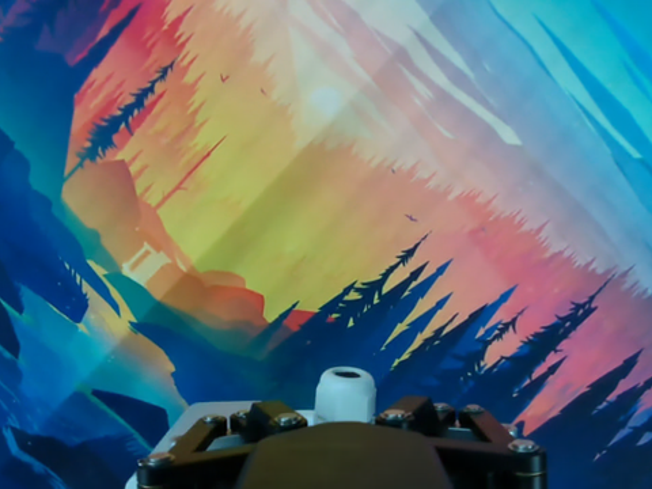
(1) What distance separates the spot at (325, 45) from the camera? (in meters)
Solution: 0.412 m or so.
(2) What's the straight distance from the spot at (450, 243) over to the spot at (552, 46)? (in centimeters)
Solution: About 14.6 cm.
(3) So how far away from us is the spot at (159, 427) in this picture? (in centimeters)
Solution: 45.1 cm or so.
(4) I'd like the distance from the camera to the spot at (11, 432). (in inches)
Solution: Estimated at 18.0 in.
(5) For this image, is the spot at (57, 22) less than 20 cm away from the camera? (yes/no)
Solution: No.
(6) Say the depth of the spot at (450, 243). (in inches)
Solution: It's 16.7 in away.
